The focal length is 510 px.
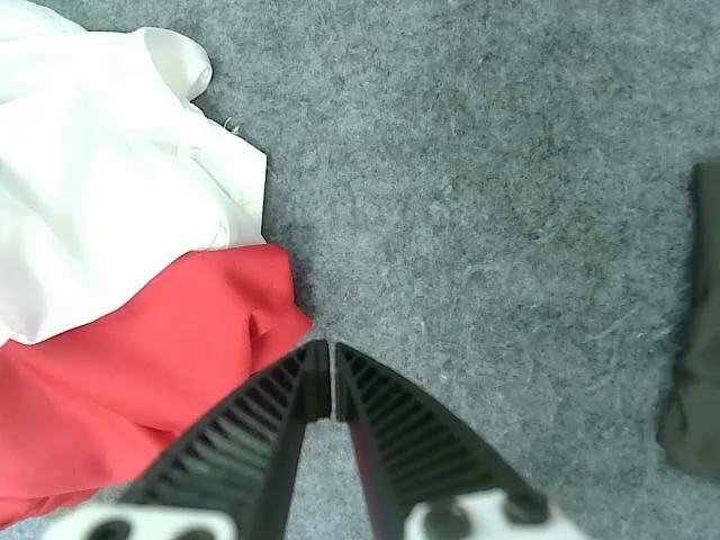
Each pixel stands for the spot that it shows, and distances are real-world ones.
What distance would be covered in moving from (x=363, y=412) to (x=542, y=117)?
0.635ft

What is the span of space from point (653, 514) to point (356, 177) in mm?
234

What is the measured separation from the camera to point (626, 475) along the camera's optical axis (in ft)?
0.87

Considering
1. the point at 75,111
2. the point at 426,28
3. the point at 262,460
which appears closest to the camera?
the point at 262,460

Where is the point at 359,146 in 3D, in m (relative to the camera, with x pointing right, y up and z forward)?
(0.001, 0.061, 0.249)

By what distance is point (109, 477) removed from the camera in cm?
24.2

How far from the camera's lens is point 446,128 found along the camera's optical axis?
0.25 metres

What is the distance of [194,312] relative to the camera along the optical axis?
21.6 cm

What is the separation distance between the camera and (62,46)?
21.3 cm

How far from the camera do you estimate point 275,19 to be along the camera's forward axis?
24.3cm

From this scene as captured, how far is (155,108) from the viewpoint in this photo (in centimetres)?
23.0

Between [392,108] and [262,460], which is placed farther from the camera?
[392,108]

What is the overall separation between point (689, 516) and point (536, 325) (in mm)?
133

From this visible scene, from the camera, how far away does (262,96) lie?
24.7 cm

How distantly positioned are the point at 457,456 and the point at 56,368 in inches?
7.79

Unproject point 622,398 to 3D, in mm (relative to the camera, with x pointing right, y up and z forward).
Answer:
(135, -65, 259)

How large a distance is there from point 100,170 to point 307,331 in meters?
0.12

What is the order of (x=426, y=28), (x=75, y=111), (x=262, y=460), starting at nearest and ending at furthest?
(x=262, y=460) → (x=75, y=111) → (x=426, y=28)

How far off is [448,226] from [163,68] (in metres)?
0.15

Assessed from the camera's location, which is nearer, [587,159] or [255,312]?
[255,312]

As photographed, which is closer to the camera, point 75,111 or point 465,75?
point 75,111

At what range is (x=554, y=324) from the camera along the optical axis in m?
0.26

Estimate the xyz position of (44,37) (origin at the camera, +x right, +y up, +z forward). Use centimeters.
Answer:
(-13.5, 10.1, 21.9)
